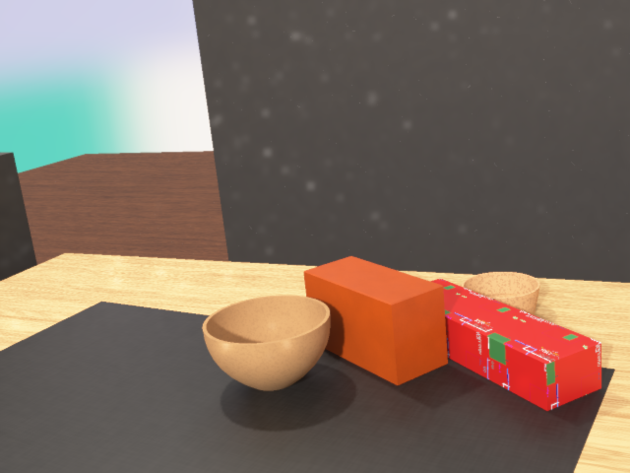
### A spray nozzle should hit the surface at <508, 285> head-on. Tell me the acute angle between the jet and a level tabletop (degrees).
11°

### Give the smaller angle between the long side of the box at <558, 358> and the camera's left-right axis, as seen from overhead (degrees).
62°

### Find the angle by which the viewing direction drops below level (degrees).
16°

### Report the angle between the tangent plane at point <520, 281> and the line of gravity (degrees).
10°

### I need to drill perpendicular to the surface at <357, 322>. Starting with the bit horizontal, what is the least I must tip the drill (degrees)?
0°

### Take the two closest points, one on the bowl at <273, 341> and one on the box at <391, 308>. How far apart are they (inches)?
0.4 in

